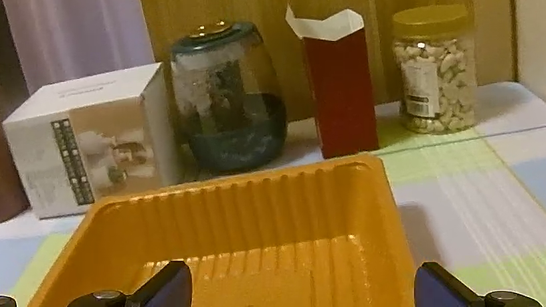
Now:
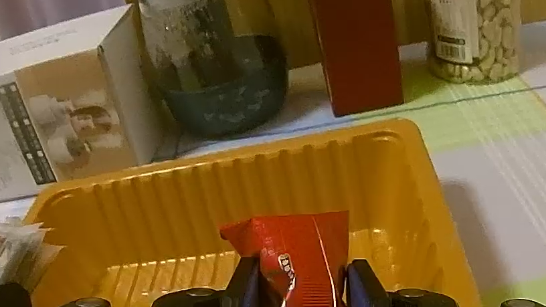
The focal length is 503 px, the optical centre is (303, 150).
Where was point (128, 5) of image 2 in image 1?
[159, 62]
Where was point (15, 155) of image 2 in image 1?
[61, 179]
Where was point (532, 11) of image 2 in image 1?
[492, 73]
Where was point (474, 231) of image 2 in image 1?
[424, 238]
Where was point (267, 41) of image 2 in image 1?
[272, 98]
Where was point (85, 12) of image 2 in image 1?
[99, 64]
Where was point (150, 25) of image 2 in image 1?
[180, 81]
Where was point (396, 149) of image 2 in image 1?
[366, 176]
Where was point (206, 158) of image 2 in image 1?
[223, 181]
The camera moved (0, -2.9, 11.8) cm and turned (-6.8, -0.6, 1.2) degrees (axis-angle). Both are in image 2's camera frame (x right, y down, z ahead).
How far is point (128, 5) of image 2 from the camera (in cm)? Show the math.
In image 1: (159, 62)
Lens distortion: too large to triangulate
Depth by eye: about 49.6 cm
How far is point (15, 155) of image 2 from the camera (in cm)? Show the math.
In image 1: (61, 179)
Lens distortion: too large to triangulate
Depth by eye: about 43.0 cm
